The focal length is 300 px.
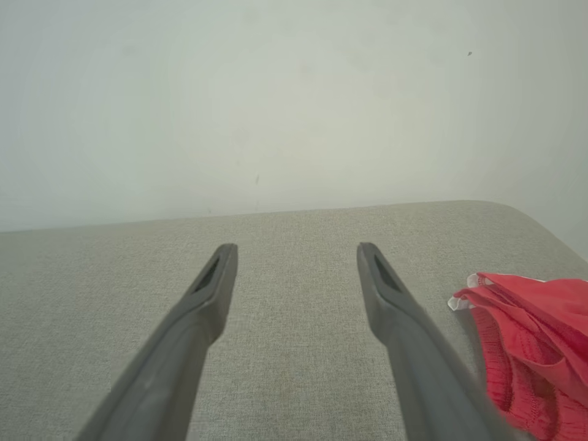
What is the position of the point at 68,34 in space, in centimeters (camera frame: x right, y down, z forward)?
(-37.5, -30.9, 49.5)

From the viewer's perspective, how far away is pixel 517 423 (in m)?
0.179

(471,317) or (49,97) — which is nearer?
(471,317)

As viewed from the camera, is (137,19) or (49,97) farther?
(49,97)

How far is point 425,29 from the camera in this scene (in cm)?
46.8

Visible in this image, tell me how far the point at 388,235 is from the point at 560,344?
0.736 ft

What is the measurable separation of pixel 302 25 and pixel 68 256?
48.0cm

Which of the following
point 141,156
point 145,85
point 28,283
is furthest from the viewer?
point 141,156

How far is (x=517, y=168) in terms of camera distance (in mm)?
573

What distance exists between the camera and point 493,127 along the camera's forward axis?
536mm

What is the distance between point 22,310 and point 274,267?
270 millimetres

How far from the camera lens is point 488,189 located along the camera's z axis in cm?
59.8

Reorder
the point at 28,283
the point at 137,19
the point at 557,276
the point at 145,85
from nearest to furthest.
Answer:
the point at 557,276 < the point at 28,283 < the point at 137,19 < the point at 145,85

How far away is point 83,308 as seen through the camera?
0.314m

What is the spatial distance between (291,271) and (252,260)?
5.3 cm

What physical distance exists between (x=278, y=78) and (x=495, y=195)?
1.614ft

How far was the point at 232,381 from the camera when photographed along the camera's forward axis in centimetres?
23.7

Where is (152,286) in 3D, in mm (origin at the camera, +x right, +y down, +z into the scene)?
(-153, 71, 333)

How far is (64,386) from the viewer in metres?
0.244

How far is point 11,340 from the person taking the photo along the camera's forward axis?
0.286 meters

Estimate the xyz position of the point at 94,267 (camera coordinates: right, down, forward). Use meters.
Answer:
(-0.243, 0.058, 0.374)

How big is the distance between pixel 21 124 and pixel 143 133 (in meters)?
0.240

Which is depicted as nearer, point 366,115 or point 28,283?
point 28,283
